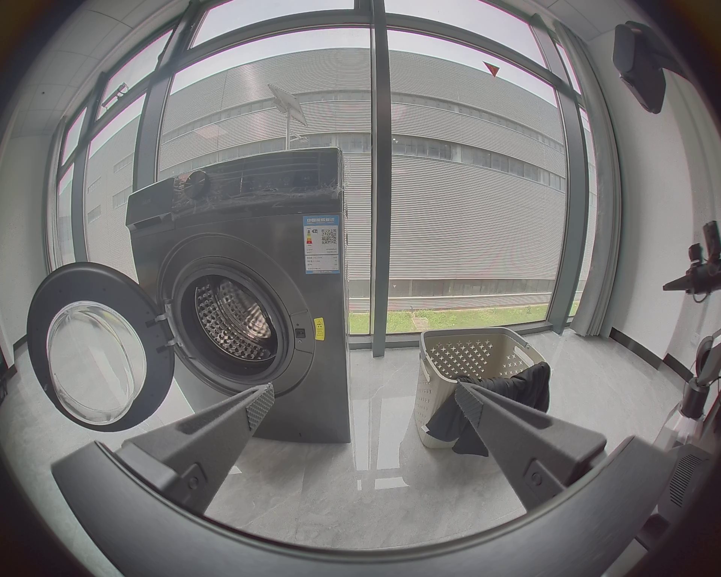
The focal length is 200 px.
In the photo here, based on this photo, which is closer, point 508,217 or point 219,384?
point 219,384

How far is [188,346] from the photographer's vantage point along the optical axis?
0.424 meters

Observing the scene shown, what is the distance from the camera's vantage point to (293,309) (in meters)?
0.397

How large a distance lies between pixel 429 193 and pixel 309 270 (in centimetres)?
84.2

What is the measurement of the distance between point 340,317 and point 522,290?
4.520 feet

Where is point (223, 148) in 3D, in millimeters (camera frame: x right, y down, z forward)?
(-756, -778, 792)

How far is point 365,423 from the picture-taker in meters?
0.650

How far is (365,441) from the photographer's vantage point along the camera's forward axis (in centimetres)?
57.5

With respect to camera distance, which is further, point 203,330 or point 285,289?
point 203,330

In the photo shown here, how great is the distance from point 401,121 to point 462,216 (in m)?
0.587

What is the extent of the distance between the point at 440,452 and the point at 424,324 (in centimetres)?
74.5

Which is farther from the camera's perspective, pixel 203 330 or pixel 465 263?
pixel 465 263

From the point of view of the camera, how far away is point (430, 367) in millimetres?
492

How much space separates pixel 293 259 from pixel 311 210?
0.097 meters

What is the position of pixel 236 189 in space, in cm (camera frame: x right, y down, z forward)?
(-23.3, -18.6, 30.3)

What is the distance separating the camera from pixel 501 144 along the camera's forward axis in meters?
0.801

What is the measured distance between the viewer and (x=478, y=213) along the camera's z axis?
0.948 metres

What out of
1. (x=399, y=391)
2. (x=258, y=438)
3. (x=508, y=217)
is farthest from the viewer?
(x=508, y=217)

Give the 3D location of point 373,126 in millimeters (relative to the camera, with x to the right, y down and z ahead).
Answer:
(57, -751, 740)

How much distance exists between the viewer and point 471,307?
45.05 inches

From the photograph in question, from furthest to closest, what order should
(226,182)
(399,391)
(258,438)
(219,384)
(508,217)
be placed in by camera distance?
(508,217) > (399,391) > (258,438) > (219,384) > (226,182)

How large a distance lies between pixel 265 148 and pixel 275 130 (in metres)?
0.111

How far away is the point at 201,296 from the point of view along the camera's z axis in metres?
0.475
